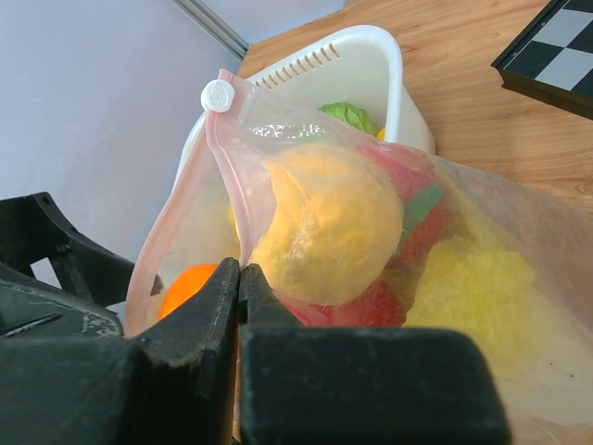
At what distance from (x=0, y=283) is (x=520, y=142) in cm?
45.4

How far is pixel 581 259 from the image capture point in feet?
1.040

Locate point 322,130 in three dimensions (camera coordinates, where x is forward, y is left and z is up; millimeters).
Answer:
(181, -11, 42)

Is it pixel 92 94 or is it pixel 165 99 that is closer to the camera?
pixel 92 94

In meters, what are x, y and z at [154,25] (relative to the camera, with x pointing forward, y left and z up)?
(0.809, 0.302, 0.417)

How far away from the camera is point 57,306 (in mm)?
204

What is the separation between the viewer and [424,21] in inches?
22.74

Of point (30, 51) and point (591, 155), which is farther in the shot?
point (30, 51)

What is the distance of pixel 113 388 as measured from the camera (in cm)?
3.2

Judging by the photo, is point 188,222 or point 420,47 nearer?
point 188,222

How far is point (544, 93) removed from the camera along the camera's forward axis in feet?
1.320

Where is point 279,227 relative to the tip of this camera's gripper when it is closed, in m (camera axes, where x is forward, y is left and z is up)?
(0.007, -0.014, 0.015)

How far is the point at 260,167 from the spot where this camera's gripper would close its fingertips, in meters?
0.044

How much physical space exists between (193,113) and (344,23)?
38.2 cm

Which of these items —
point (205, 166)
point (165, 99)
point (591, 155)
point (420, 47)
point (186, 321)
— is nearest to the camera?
point (186, 321)

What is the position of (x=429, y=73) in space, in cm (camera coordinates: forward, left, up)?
(53.3, -17.1, 19.4)

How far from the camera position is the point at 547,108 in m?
0.415

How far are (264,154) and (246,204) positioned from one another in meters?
0.024

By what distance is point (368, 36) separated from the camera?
1.305 ft

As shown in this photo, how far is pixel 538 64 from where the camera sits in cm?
39.7

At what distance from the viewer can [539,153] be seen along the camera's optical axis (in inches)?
15.81

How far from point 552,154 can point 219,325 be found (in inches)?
16.10

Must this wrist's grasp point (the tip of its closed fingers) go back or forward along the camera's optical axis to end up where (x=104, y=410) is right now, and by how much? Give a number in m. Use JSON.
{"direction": "back", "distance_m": 0.118}

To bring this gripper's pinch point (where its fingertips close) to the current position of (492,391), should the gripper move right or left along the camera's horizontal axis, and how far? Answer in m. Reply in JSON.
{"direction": "right", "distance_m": 0.037}

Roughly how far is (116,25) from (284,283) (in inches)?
31.99

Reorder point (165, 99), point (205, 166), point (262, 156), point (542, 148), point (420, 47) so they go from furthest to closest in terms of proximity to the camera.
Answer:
point (165, 99) → point (420, 47) → point (542, 148) → point (205, 166) → point (262, 156)

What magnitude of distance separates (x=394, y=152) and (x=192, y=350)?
15.0 cm
